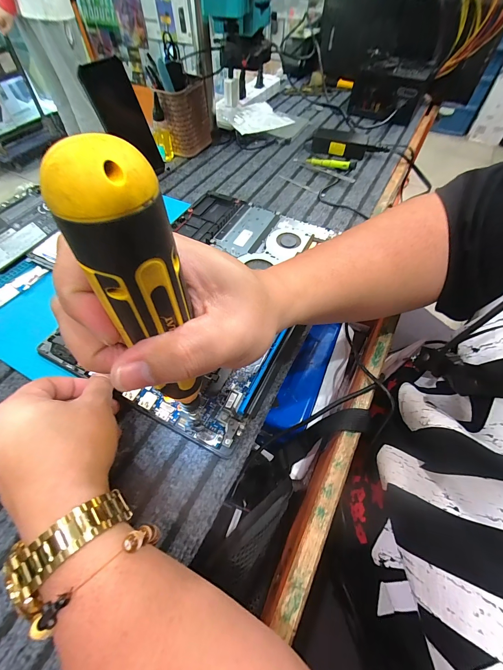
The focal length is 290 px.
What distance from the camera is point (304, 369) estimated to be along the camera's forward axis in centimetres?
38.8

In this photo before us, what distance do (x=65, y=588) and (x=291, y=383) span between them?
0.277 metres

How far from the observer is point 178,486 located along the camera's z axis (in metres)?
0.253

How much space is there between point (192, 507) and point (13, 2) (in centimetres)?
262.4

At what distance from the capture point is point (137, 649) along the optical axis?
141 millimetres

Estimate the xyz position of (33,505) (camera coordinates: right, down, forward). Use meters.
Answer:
(-0.132, 0.103, 0.172)

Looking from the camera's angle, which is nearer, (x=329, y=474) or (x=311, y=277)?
(x=311, y=277)

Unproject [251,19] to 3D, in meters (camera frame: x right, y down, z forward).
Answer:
(0.000, -0.509, 0.460)

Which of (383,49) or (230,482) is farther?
(383,49)

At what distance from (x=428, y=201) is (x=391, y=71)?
0.654 m

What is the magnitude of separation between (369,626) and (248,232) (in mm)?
496

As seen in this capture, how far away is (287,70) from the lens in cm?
85.0

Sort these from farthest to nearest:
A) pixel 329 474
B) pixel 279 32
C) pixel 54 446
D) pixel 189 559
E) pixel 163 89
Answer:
1. pixel 279 32
2. pixel 163 89
3. pixel 329 474
4. pixel 189 559
5. pixel 54 446

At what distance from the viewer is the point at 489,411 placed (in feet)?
0.746

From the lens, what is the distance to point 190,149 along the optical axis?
0.578 m

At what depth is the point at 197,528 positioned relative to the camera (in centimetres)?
23.7

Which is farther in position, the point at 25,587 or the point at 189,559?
the point at 189,559

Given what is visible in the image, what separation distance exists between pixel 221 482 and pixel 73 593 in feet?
0.409

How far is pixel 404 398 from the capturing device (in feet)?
0.978

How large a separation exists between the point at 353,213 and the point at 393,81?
47.5 centimetres

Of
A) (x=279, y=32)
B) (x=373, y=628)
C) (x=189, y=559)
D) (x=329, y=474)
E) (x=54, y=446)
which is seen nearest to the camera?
(x=54, y=446)

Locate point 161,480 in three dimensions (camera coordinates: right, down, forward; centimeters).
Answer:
(-8.1, 13.1, 25.6)

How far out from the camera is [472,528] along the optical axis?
183mm
